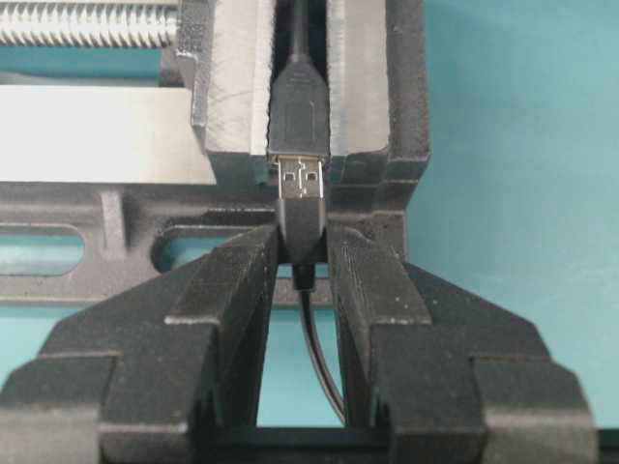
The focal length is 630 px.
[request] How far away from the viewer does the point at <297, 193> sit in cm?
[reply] That's 17.0 cm.
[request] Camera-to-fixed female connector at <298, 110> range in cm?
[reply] The camera is 18.2 cm from the fixed female connector at <298, 110>.
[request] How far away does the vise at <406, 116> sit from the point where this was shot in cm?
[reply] The camera is 18.7 cm from the vise at <406, 116>.
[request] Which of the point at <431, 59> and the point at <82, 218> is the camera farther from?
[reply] The point at <431, 59> is deeper.
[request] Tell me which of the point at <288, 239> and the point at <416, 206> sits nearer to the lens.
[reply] The point at <288, 239>, by the look of it.
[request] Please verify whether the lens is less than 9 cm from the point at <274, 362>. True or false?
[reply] False.
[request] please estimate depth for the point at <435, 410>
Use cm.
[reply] Around 7.2 cm.
